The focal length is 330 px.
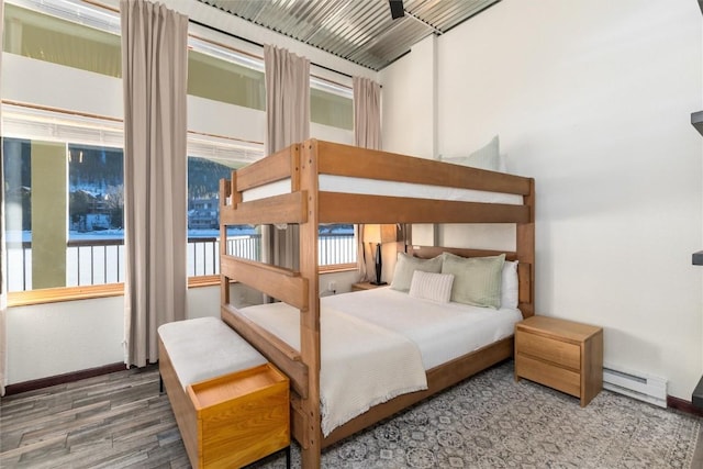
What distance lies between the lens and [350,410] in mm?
1646

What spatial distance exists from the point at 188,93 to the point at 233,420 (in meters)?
2.95

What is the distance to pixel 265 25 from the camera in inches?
135

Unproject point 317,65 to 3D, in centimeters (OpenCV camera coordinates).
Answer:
(-40, -201, 389)

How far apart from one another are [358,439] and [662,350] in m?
2.13

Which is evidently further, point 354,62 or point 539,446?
point 354,62

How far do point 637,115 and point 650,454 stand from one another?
6.97ft

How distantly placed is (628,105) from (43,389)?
15.7 ft

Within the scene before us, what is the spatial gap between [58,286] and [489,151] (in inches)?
151

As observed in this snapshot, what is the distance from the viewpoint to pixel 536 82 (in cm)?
286

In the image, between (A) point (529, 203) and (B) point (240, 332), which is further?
(A) point (529, 203)

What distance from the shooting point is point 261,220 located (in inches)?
77.2

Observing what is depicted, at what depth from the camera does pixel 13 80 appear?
2400 mm

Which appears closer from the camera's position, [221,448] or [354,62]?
[221,448]

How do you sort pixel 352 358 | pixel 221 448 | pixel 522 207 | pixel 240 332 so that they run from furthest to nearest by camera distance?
pixel 522 207, pixel 240 332, pixel 352 358, pixel 221 448

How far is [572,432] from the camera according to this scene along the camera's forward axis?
6.31 feet

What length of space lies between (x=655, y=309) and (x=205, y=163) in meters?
4.00

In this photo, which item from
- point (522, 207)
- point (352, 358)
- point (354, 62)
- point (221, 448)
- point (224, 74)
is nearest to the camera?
point (221, 448)

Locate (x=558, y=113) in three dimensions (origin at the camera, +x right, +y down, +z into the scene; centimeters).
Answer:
(173, -101, 273)

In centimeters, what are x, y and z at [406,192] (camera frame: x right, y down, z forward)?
(33, -25, 194)

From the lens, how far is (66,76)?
8.45ft

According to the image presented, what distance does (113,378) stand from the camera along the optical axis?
263 cm

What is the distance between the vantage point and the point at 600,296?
2508 mm
